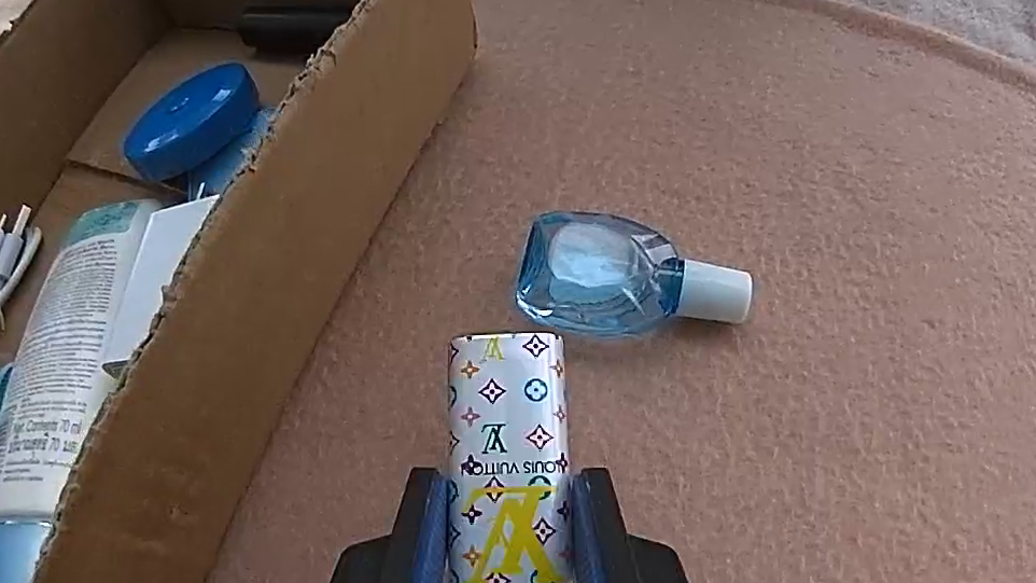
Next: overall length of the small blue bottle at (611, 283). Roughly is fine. 6 cm.
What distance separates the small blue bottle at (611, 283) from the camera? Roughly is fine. 16 cm.
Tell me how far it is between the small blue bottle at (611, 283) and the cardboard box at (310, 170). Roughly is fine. 7 cm.
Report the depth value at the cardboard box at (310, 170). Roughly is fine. 14 cm.
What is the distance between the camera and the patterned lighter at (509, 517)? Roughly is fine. 11 cm.
